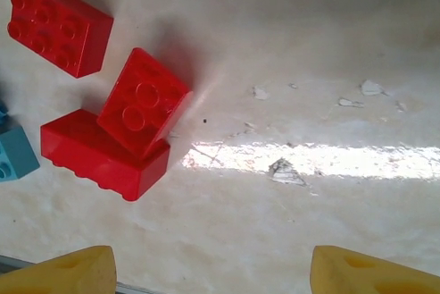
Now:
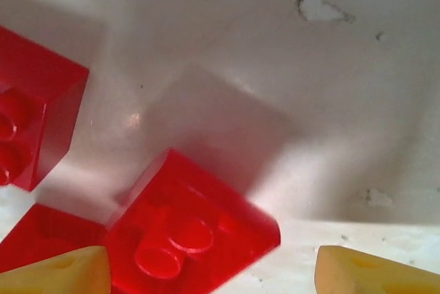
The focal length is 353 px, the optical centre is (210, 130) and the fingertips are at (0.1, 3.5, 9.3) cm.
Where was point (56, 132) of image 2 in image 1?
[94, 46]
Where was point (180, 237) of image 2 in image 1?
[144, 98]
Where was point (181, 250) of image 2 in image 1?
[145, 109]
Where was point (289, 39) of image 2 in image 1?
out of view
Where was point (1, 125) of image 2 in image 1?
[68, 33]
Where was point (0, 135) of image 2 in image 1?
[67, 37]
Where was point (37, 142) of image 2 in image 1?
[83, 46]
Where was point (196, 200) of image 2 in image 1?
[151, 75]
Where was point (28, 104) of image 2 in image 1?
[80, 22]
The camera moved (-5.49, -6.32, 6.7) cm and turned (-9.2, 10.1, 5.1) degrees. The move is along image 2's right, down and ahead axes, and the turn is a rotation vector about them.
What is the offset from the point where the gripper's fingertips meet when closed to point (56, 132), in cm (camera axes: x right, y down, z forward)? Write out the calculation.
Match in image 1: (94, 46)
Lens distortion: small
With the camera's turn undone = (94, 46) rotated by (9.2, -10.1, -5.1) degrees = (0, -11)
Parallax in y = -11 − 132 = -143 px
Pixels from centre = -11 − 130 = -141 px
Depth = (focal length × move down − pixels from centre × move ahead) / parallax = (353 × (-6.32) − (-141) × 6.7) / (-143) = (-2230.96 − (-944.7)) / (-143) = -1286.26 / (-143) = 9.0 cm
Right of the camera = (x − centre x) × depth / focal length = (56 − 210) × 9.0 / 353 = -3.9 cm
Down from the camera = (y − centre y) × depth / focal length = (132 − 130) × 9.0 / 353 = 0.1 cm
From the fingertips = (right, down, depth) − fingertips = (-3.9, 0.1, 9.0) − (0.1, 3.5, 9.3) = (-4.0, -3.4, -0.3) cm
Is that point where the fingertips would close? no
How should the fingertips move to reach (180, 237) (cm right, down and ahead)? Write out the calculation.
Match in image 1: (144, 98)
Lens distortion: small
With the camera's turn undone = (144, 98) rotated by (9.2, -10.1, -5.1) degrees = (68, 46)
Parallax in y = 46 − 237 = -191 px
Pixels from centre = 46 − 130 = -84 px
Depth = (focal length × move down − pixels from centre × move ahead) / parallax = (353 × (-6.32) − (-84) × 6.7) / (-191) = (-2230.96 − (-562.8)) / (-191) = -1668.16 / (-191) = 8.7 cm
Right of the camera = (x − centre x) × depth / focal length = (180 − 210) × 8.7 / 353 = -0.7 cm
Down from the camera = (y − centre y) × depth / focal length = (237 − 130) × 8.7 / 353 = 2.6 cm
From the fingertips = (right, down, depth) − fingertips = (-0.7, 2.6, 8.7) − (0.1, 3.5, 9.3) = (-0.8, -0.9, -0.6) cm
Is that point where the fingertips would close? maybe
